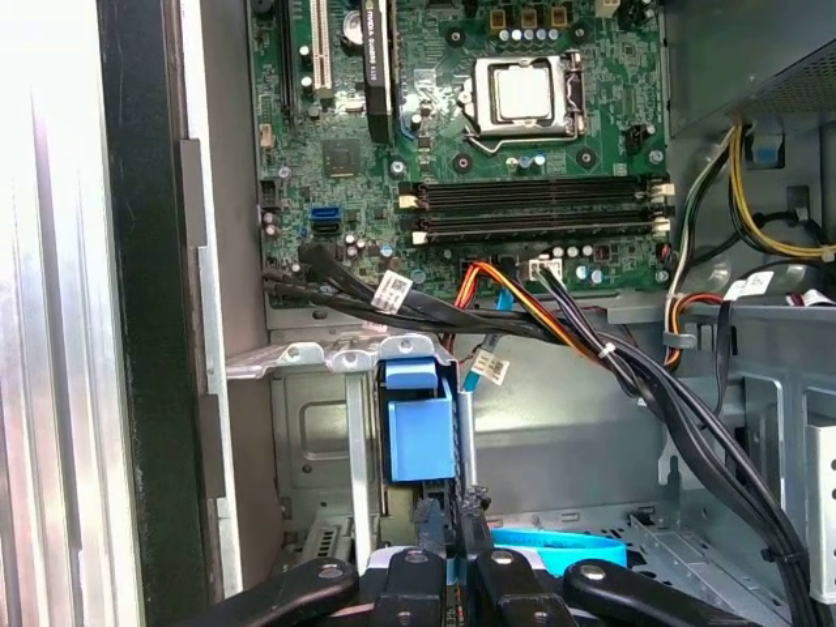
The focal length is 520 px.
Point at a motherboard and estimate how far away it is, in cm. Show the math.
Location: (436, 136)
Edge pixels: (257, 148), (664, 148)
Size in pixels = 664 - 257 = 407 px
Real size: about 24.7 cm
Distance = focal length * real size / size in pixels = 520 * 24.7 / 407 = 31.6 cm
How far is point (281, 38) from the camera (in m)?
0.299
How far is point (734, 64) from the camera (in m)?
0.264
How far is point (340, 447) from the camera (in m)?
0.328
